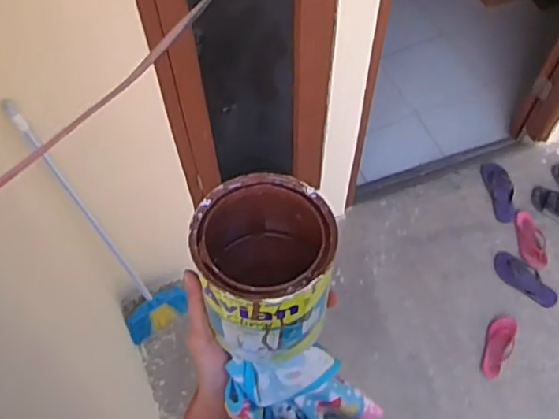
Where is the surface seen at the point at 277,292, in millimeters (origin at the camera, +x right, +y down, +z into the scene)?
(-1, 56, 396)

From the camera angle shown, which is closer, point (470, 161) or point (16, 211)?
point (16, 211)

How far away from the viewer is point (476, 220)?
2.532 meters

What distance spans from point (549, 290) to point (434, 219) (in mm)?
524

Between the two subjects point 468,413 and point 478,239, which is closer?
point 468,413

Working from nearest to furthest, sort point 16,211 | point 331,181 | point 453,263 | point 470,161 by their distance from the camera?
point 16,211, point 331,181, point 453,263, point 470,161

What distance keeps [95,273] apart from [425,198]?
1421mm

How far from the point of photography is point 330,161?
2.063 metres

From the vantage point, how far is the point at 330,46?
157.1cm

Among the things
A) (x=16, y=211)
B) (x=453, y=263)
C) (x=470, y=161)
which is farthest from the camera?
(x=470, y=161)

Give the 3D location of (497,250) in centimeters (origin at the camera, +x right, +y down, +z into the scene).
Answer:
(90.9, 17.2, 248.7)

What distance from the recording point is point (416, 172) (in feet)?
8.637

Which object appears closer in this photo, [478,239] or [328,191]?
[328,191]

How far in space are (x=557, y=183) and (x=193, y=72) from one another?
1.798 meters

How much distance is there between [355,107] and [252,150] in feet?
3.895

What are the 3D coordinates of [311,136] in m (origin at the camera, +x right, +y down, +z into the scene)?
(0.104, -0.236, 1.913)

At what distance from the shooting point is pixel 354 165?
7.084 ft

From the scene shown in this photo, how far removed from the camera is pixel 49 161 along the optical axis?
61.64 inches

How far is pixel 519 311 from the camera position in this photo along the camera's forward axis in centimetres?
232.6

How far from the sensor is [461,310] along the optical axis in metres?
2.358

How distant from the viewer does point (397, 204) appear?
2570 millimetres

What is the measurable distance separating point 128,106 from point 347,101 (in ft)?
2.157

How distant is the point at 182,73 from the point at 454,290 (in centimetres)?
148.4
